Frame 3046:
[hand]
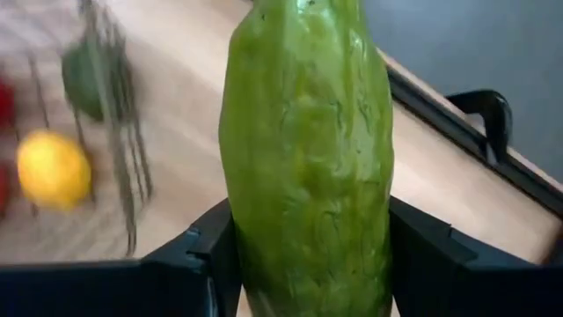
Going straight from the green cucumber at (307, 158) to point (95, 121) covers 0.30 m.
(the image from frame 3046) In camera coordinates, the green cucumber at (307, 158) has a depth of 0.07 m.
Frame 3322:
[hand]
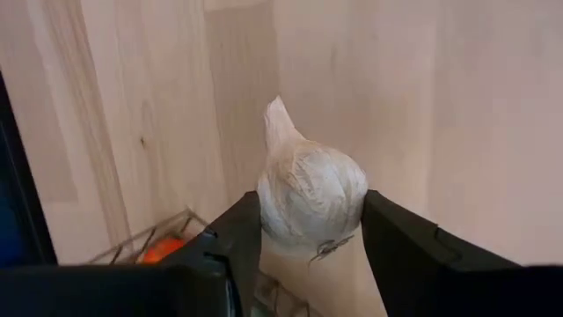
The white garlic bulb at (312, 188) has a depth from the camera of 0.10 m.
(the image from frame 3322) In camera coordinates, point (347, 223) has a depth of 0.10 m.
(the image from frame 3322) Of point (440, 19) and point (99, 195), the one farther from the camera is point (99, 195).
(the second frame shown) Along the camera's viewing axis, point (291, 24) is 0.18 m out.
